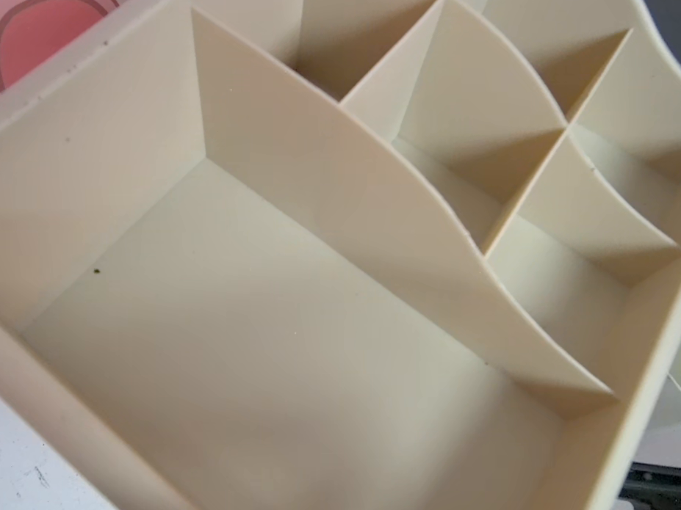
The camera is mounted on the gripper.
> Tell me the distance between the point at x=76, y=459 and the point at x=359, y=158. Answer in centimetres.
around 9.1 cm
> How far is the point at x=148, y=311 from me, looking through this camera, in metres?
around 0.139 m
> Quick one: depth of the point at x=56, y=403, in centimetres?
around 7.8 cm
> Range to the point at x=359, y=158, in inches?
around 5.1 in
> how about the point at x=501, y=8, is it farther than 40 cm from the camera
no
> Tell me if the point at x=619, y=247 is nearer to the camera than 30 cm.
yes
